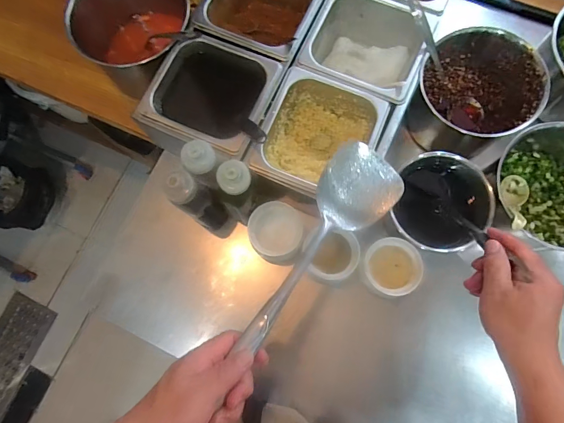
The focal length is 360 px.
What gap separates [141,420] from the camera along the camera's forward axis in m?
0.309

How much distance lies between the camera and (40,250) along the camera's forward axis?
1.493 m

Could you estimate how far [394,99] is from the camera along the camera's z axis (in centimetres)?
52.3

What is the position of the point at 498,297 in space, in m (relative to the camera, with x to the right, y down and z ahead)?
(0.215, 0.086, 0.361)

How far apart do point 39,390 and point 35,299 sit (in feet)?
1.119

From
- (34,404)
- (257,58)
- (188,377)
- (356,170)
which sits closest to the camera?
(188,377)

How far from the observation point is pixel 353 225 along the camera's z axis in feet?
1.435

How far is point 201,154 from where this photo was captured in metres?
0.461

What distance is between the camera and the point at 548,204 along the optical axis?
57.3 centimetres

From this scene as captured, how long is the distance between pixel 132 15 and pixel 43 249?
121.6 cm

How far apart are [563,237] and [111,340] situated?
1538 mm

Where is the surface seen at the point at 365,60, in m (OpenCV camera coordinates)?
(0.150, -0.270, 0.650)

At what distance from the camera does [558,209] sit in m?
0.565

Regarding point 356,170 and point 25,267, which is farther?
point 25,267

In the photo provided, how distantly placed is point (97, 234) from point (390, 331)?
4.360ft

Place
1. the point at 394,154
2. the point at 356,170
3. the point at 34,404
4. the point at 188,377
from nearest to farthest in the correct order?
the point at 188,377, the point at 356,170, the point at 394,154, the point at 34,404

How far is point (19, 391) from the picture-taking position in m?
1.401

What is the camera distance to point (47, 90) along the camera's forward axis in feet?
2.275

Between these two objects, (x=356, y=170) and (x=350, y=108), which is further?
(x=350, y=108)

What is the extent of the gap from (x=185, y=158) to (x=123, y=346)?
4.378 ft

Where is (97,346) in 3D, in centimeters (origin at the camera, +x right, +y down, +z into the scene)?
(-74.2, 54.4, 146.2)

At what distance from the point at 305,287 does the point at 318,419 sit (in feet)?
0.654

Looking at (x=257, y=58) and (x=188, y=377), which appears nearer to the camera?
(x=188, y=377)
